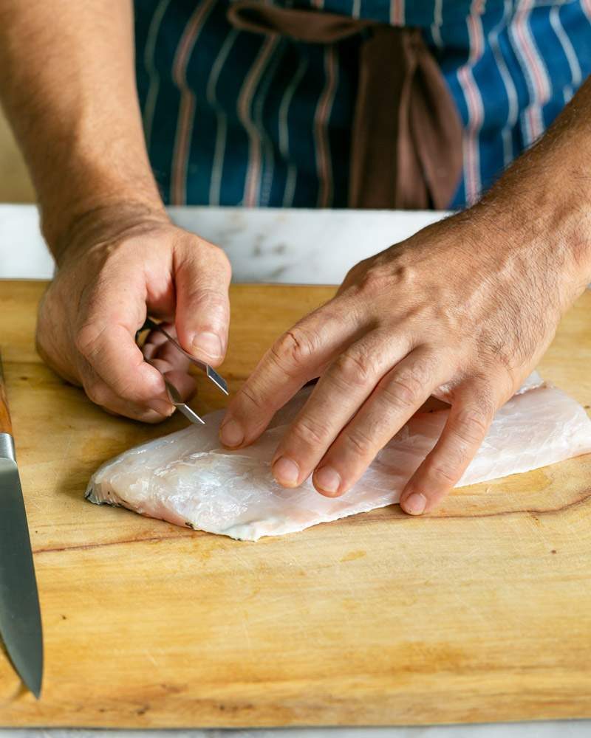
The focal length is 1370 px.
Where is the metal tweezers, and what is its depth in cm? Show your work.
Position in the image: (193, 360)
Endpoints: (149, 317), (205, 423)
Size in the image = √((205 − 149)² + (423 − 317)²) = 120 px
True size ≈ 5.3 cm
Distance from the camera = focal length × true size / size in the image = 1370 × 5.3 / 120 = 60.5 cm
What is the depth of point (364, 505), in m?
0.59
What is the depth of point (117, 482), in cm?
58.7
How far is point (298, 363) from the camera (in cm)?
59.7
